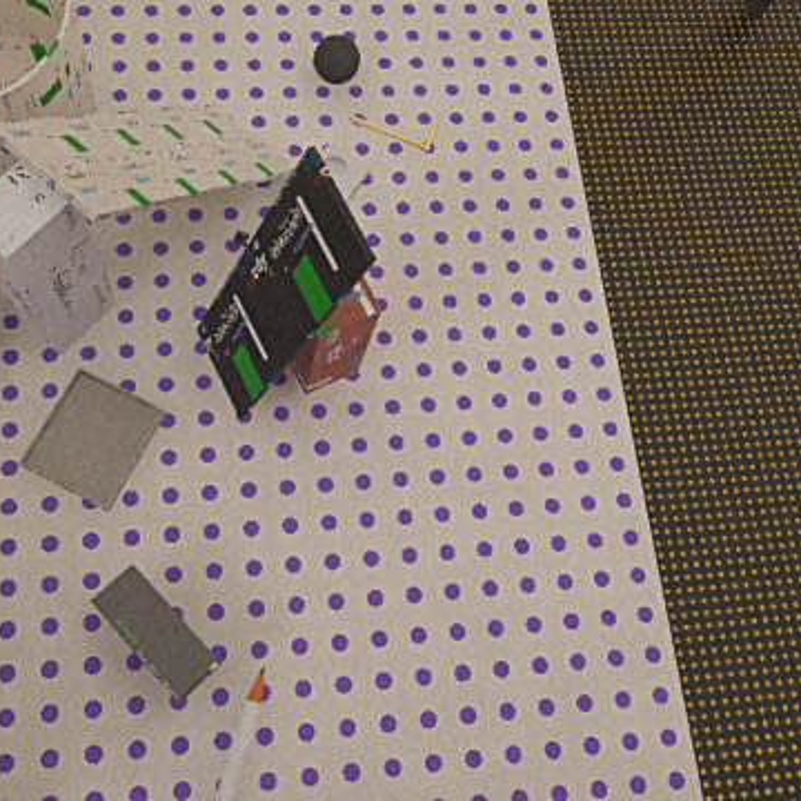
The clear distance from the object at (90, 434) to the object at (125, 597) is 0.051 m.
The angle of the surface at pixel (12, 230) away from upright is 90 deg.
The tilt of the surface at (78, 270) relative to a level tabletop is 90 deg.
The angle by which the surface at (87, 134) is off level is 42 deg.
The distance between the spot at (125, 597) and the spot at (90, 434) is 0.142 m.
